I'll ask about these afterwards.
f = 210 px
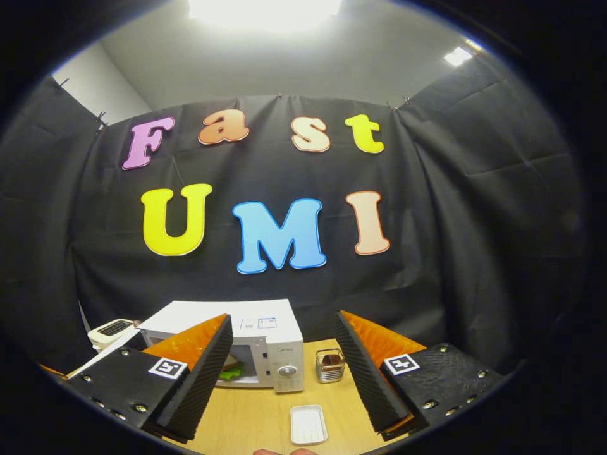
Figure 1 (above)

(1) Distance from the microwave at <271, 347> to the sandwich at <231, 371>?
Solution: about 0.217 meters
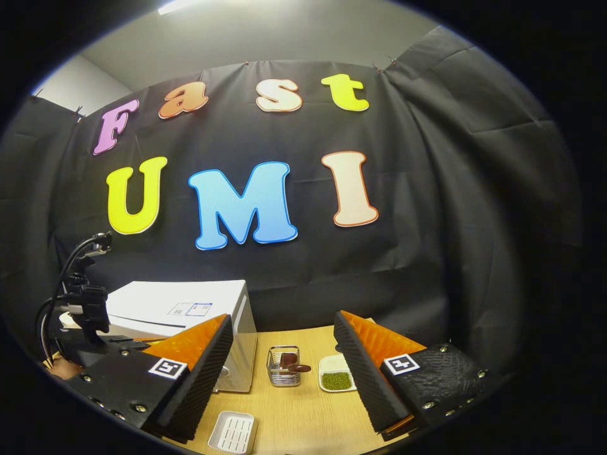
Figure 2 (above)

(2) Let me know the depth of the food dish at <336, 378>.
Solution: about 0.343 meters
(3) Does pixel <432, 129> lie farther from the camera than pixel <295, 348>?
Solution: yes
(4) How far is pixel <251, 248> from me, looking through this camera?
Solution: about 0.650 meters
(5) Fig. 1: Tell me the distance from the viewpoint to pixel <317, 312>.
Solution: about 0.753 meters
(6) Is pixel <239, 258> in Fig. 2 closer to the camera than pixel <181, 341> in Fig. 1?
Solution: no
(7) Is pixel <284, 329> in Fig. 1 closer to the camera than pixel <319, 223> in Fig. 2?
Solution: yes
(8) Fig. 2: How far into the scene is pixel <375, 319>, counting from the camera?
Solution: about 0.686 meters
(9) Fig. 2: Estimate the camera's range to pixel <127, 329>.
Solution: about 0.222 meters
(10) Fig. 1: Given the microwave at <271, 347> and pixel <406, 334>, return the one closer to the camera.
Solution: the microwave at <271, 347>
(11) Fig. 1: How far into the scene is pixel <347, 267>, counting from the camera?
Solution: about 0.817 meters
